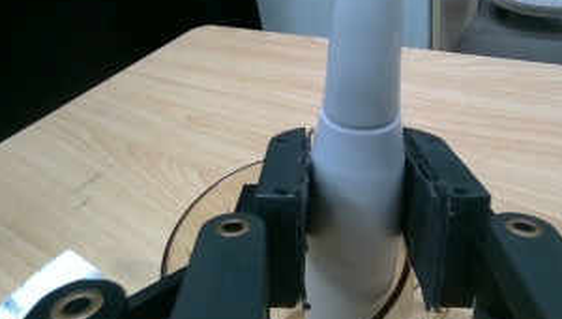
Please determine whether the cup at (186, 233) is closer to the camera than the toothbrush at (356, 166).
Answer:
No
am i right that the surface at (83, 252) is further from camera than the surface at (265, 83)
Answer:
No
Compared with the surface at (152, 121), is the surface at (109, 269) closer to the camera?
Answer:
Yes
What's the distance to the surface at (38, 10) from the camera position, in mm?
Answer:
1153 millimetres
